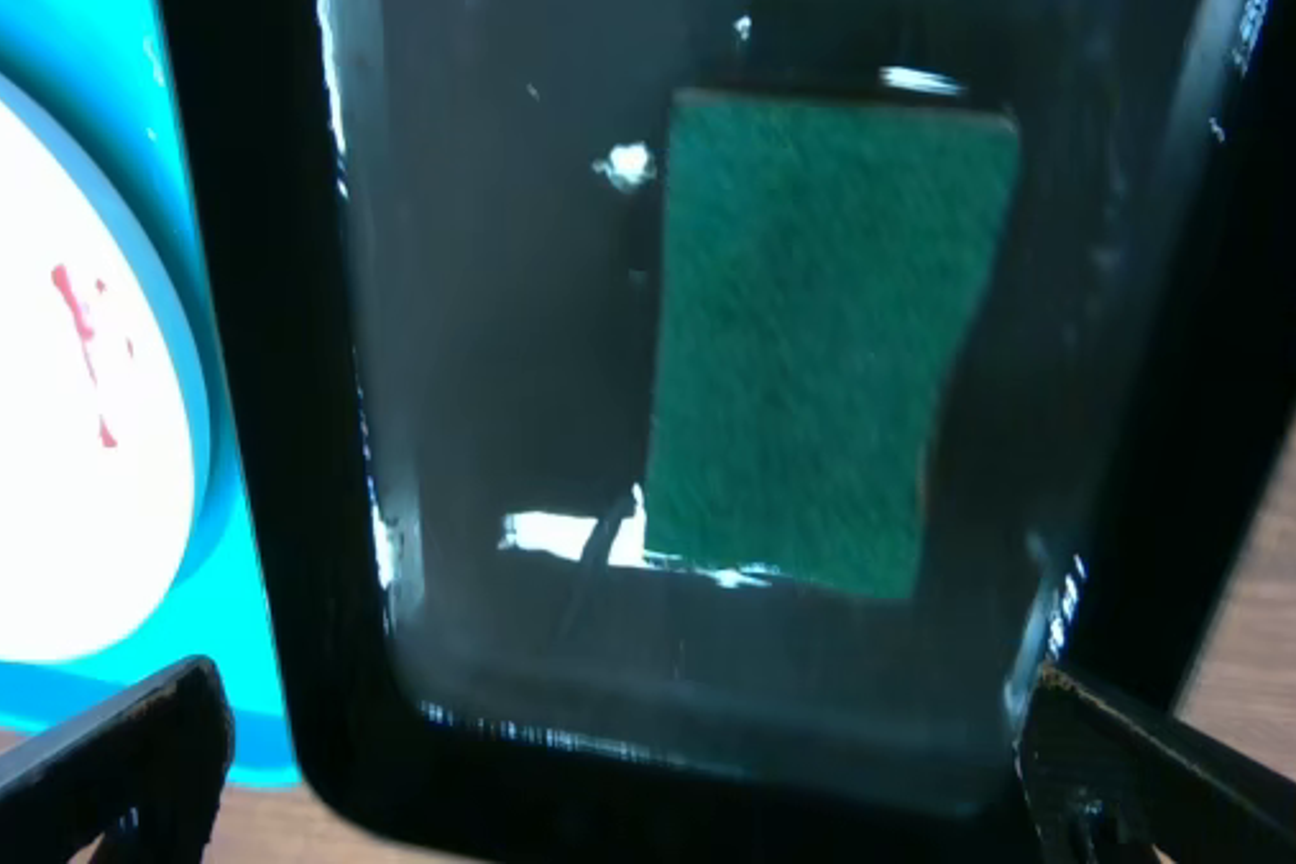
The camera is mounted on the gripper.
Q1. What is the maximum extent of the green sponge seen at [837, 200] (cm)?
A1. ~9.2 cm

Q2. From this photo, how wide is the green sponge seen at [837, 200] (cm)?
A2. ~5.2 cm

